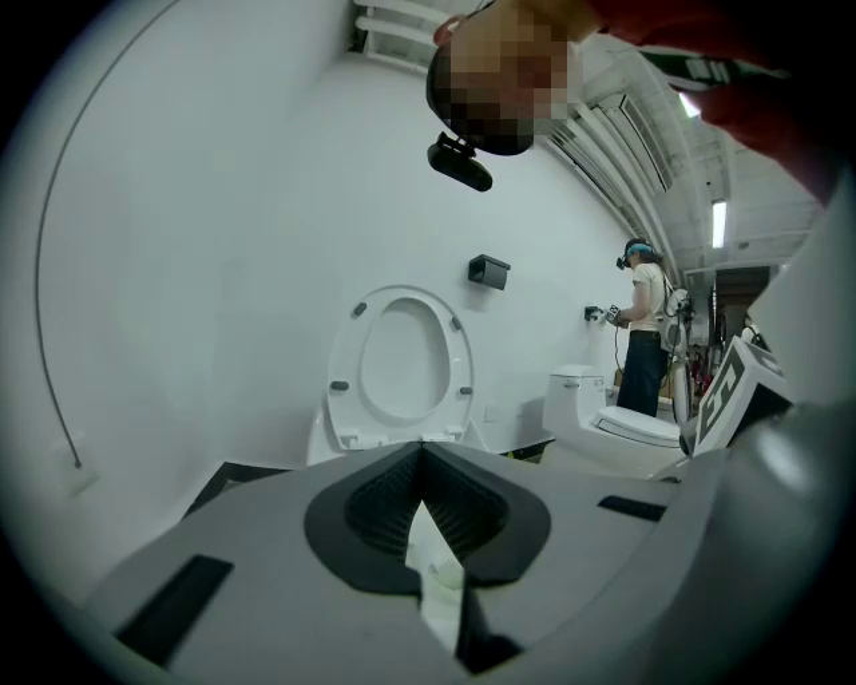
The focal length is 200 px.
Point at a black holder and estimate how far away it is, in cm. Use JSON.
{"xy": [488, 272], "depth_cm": 78.9}
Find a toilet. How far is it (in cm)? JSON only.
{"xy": [399, 372], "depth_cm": 48.1}
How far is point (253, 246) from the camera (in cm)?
55.1
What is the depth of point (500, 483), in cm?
6.4
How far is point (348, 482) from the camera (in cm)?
6.5
